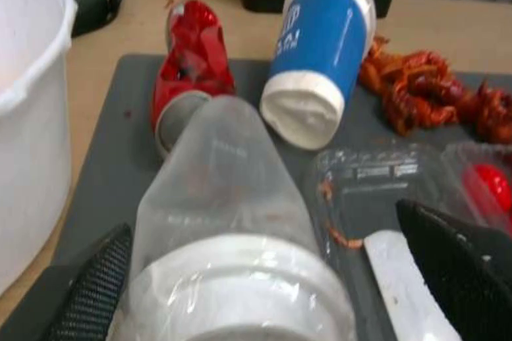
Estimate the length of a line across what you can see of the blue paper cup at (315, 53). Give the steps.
Physical span: about 7.4 cm
Edges: (277, 44), (361, 64)
Span in pixels = sqrt((361 - 277)^2 + (64 - 44)^2) = 86 px
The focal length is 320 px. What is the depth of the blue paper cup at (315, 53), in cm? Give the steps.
Depth = focal length * physical span / span in pixels = 320 * 7.4 / 86 = 27.5 cm
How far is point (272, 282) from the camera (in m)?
0.095
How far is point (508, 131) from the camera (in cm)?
28.5
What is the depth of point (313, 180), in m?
0.240
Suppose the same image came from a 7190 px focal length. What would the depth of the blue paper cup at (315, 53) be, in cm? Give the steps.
Depth = focal length * physical span / span in pixels = 7190 * 7.4 / 86 = 618.7 cm
